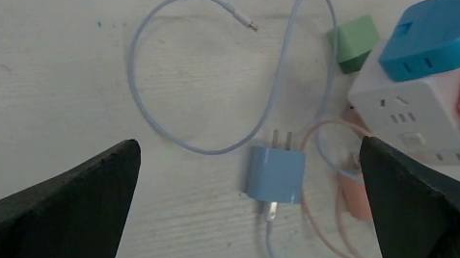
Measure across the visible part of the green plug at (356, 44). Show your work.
Real size ≈ 4.3 cm
Edges: (337, 52), (379, 35)
Size in the image = sqrt((379 - 337)^2 + (52 - 35)^2) = 45 px
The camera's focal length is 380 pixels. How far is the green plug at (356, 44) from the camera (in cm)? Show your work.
Distance from the camera = focal length * real size / size in the image = 380 * 4.3 / 45 = 36.3 cm
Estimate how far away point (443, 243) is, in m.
0.081
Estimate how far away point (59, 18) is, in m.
0.275
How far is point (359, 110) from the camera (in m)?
0.254
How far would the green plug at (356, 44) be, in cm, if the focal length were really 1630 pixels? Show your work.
Distance from the camera = focal length * real size / size in the image = 1630 * 4.3 / 45 = 155.8 cm
